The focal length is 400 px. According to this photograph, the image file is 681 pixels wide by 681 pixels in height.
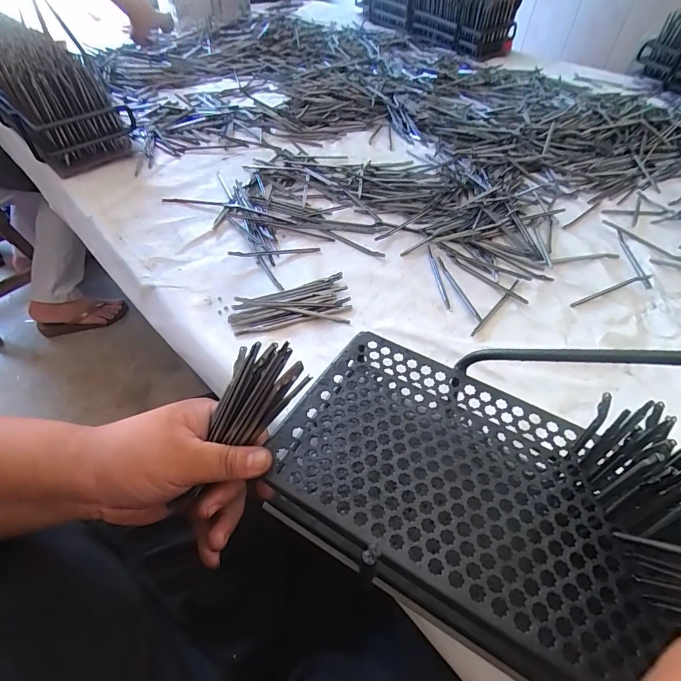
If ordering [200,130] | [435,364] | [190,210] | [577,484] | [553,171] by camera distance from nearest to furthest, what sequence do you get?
[577,484], [435,364], [190,210], [553,171], [200,130]

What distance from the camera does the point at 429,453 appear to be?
264mm

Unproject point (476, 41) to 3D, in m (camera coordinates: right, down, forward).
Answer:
(0.373, -0.820, 1.088)

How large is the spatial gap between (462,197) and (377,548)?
535 millimetres

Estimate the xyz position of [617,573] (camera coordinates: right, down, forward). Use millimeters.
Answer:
(152, 127, 216)

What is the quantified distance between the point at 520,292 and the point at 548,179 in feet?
1.006

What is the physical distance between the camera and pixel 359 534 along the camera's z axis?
23.1 centimetres

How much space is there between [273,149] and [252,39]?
1.710 feet

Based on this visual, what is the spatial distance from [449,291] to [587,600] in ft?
1.111

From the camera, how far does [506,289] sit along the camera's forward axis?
48.5 centimetres

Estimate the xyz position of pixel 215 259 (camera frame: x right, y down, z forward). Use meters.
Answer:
(-0.167, -0.108, 0.530)

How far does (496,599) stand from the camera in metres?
0.209

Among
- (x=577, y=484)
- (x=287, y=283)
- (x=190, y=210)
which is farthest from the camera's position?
(x=190, y=210)

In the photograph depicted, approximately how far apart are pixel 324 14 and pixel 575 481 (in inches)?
58.63

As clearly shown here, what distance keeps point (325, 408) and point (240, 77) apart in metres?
0.998

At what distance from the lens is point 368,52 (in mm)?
1088

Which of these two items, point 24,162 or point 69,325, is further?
point 69,325

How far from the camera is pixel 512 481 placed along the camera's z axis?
25.2 cm

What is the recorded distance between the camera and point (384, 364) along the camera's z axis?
1.034ft

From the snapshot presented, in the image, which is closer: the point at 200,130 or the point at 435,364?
the point at 435,364

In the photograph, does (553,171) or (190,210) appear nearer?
(190,210)

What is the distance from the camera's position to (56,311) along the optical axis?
1050 millimetres

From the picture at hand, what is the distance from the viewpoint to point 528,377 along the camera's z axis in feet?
1.339
